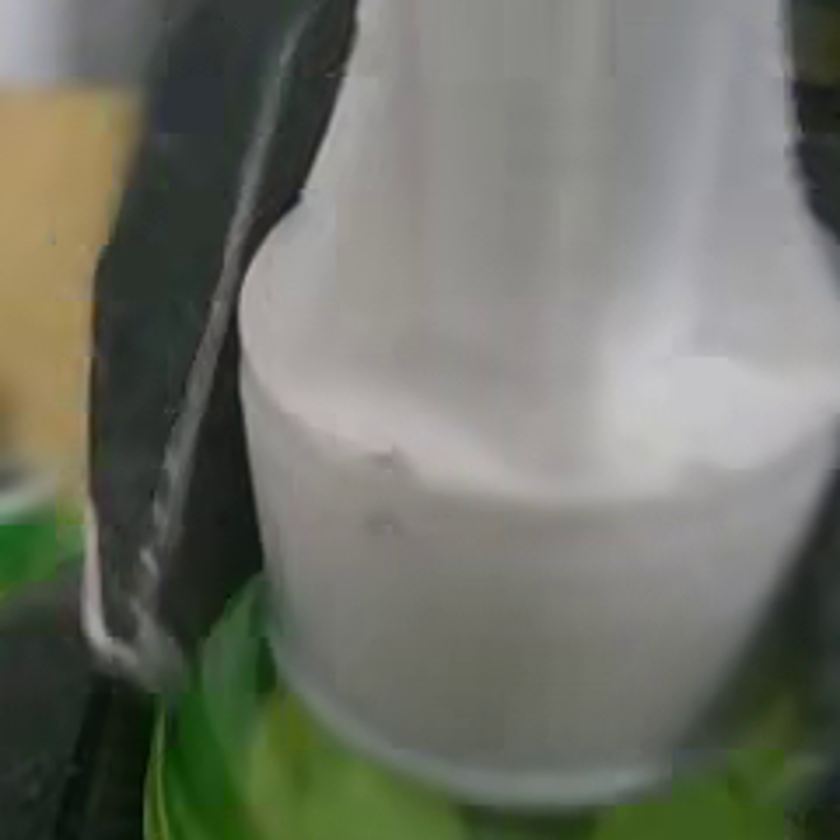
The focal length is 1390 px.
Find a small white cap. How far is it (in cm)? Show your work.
Location: (551, 320)
Opposite edges: (274, 231), (820, 231)
Size in pixels = 820 - 274 = 546 px
Physical size ~ 2.3 cm
Distance = focal length * physical size / size in pixels = 1390 * 2.3 / 546 = 5.9 cm
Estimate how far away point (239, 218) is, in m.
0.068
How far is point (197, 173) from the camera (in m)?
0.068
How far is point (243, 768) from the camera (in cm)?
6.6
